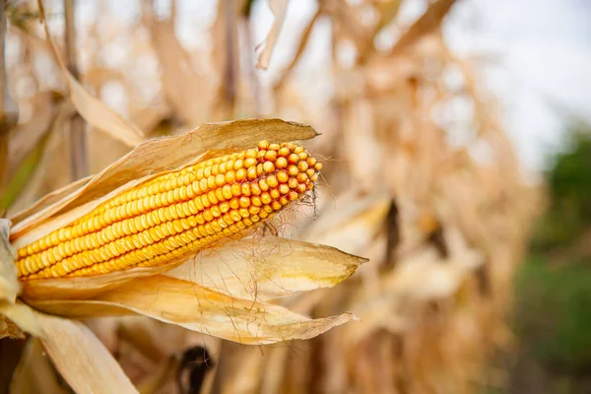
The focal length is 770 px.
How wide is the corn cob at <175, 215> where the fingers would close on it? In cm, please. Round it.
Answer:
4
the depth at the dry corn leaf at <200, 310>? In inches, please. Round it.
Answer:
17
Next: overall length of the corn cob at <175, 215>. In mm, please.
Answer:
167
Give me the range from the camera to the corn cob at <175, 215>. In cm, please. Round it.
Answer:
40
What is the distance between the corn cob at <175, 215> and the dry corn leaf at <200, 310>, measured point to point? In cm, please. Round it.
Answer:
7
